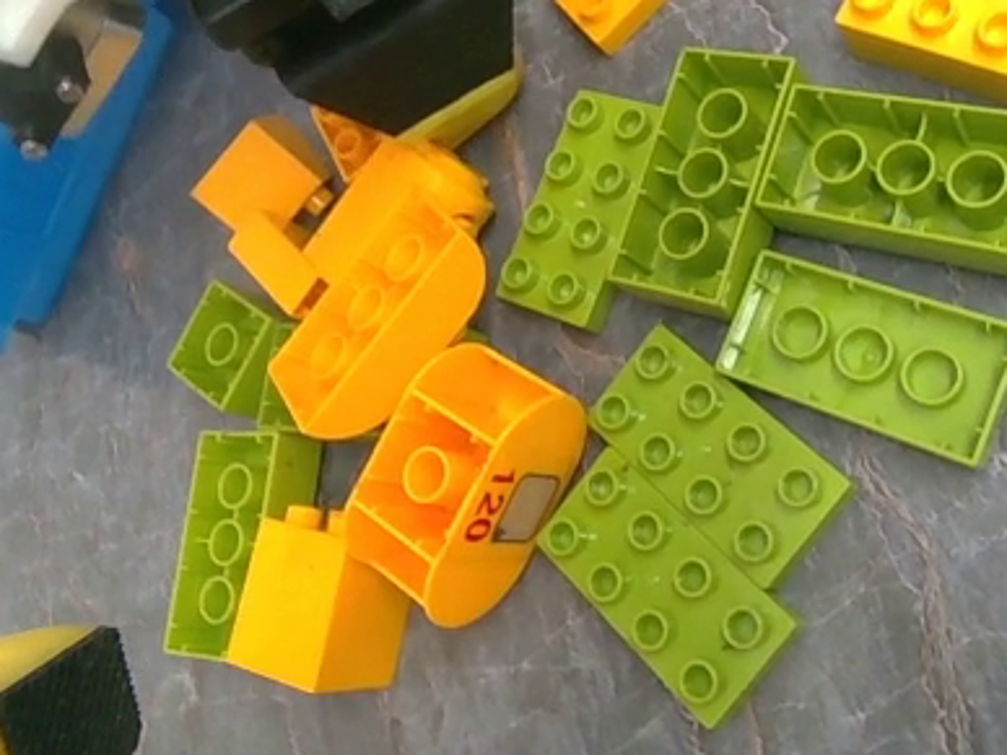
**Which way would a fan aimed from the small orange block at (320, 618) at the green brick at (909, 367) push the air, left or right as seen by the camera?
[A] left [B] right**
B

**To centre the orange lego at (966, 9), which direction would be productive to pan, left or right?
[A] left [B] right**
B

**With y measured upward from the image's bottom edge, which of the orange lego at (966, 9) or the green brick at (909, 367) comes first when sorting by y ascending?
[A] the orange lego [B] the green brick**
B

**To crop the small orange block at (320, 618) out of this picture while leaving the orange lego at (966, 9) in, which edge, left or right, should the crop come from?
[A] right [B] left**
B

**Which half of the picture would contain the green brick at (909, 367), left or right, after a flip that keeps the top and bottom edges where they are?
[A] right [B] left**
B

